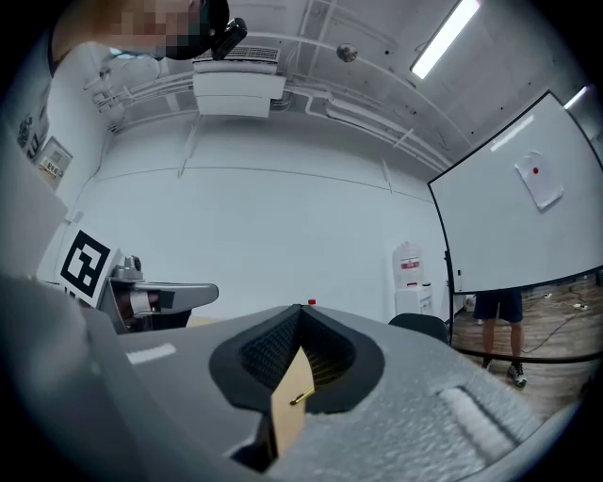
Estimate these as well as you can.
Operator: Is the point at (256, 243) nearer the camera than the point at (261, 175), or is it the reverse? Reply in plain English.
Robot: From the camera's viewpoint, the closer of the point at (256, 243) and the point at (261, 175) is the point at (256, 243).
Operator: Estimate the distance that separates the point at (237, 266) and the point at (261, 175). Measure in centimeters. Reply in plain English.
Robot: The point at (237, 266) and the point at (261, 175) sit about 86.8 cm from each other.
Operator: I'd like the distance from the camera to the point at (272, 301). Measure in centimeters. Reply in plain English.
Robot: The z-distance from the camera to the point at (272, 301) is 102.2 cm.
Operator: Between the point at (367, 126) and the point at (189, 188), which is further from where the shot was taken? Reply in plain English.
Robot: Depth comparison of the point at (189, 188) and the point at (367, 126): the farther is the point at (367, 126).
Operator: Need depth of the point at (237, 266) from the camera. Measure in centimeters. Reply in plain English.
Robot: The image puts the point at (237, 266) at a depth of 102.9 cm.
